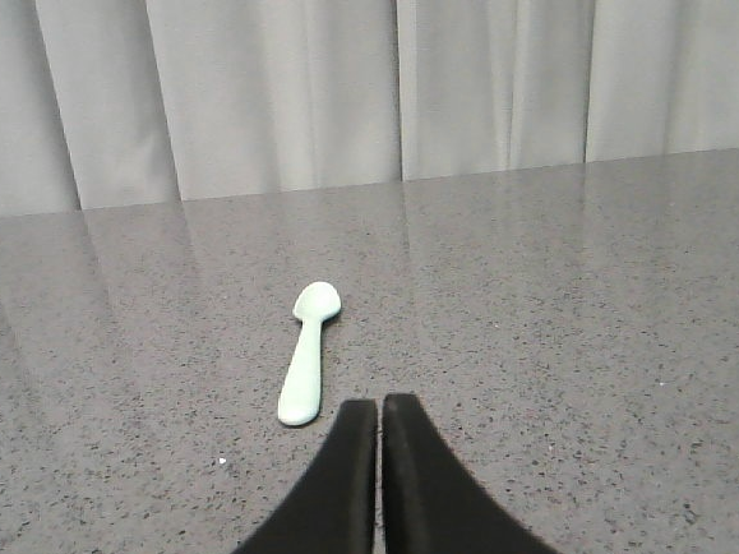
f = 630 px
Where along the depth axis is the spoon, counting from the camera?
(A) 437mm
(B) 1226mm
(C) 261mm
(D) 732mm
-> A
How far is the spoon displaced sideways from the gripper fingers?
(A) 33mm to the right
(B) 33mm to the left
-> B
